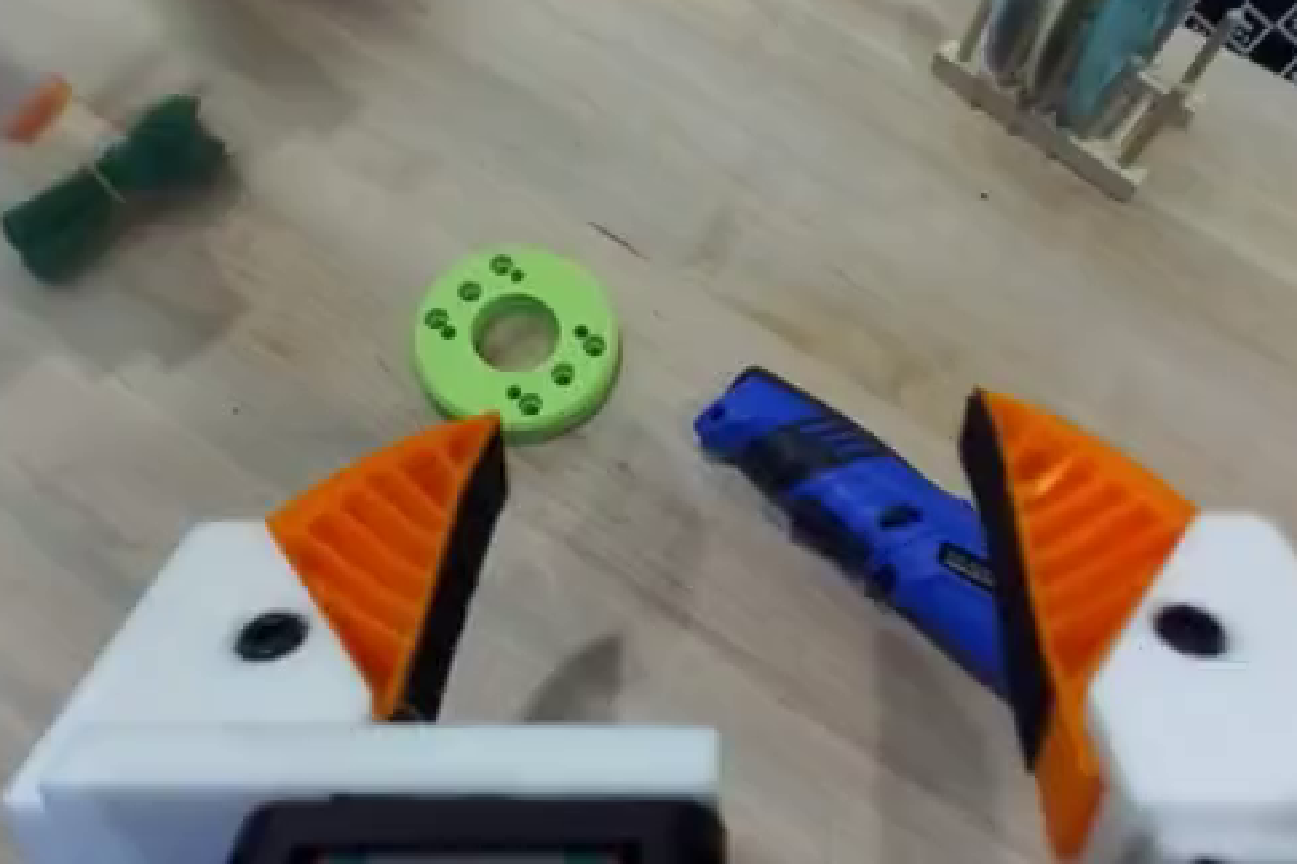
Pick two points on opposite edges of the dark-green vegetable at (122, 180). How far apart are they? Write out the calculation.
True size ≈ 9.4 cm
Edge pixels: (19, 252), (204, 125)
Apparent size = √((204 - 19)² + (252 - 125)²) = 224 px
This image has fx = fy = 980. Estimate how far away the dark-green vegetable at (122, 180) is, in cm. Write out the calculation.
Distance from the camera = focal length · true size / apparent size = 980 · 9.4 / 224 = 41.1 cm
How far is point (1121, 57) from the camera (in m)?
0.47
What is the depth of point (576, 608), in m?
0.40
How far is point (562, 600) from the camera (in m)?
0.40
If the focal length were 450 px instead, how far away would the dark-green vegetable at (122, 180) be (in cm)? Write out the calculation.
Distance from the camera = focal length · true size / apparent size = 450 · 9.4 / 224 = 18.9 cm
